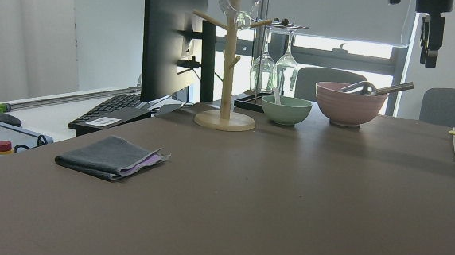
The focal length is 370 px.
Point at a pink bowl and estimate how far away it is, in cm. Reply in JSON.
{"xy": [351, 110], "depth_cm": 95.9}
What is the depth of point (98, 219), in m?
0.433
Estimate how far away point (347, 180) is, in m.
0.636
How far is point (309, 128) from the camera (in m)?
0.951
